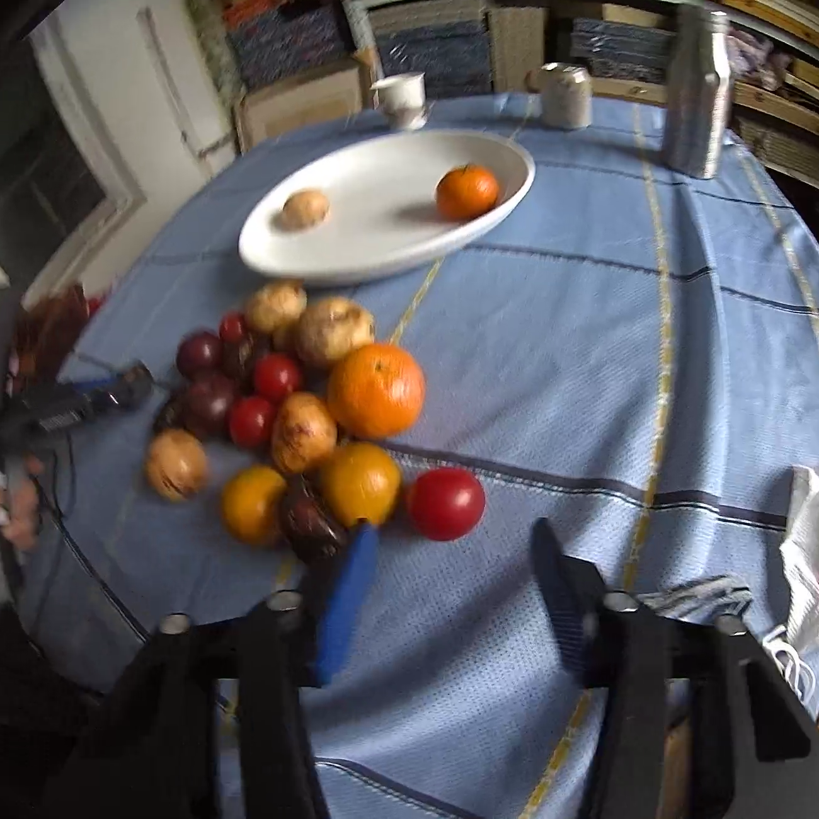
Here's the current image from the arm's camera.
Scanning the photo bottom row first and moving up, which gets encountered earlier, the red tomato at (446,496) or the silver bottle at (688,143)?
Options: the silver bottle | the red tomato
Answer:
the red tomato
With left and right reversed by mistake, which of the silver bottle at (688,143) or the red tomato at (446,496) would be picked as 'the one on the left'?
Options: the red tomato | the silver bottle
Answer:
the silver bottle
To slide the silver bottle at (688,143) horizontally in the image until it touches the red tomato at (446,496), which way does the silver bottle at (688,143) move, left or right?
Options: left | right
Answer:
left
